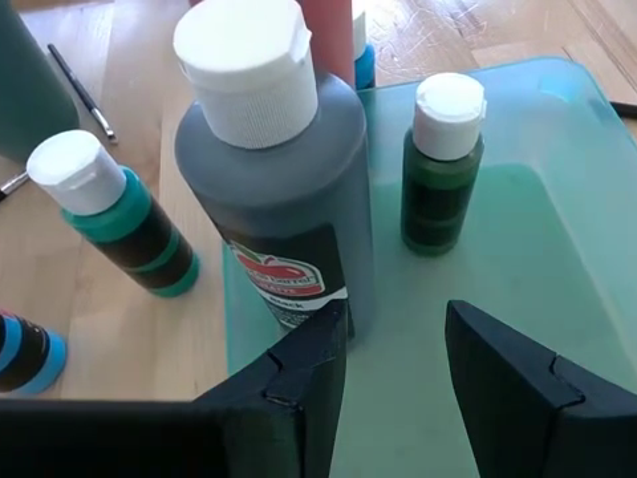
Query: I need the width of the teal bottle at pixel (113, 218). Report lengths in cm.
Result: 3.3 centimeters
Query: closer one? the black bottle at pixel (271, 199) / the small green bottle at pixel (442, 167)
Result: The black bottle
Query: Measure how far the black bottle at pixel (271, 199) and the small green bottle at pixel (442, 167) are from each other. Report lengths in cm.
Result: 9.8 centimeters
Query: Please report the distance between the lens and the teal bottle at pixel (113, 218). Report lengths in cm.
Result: 17.6 centimeters
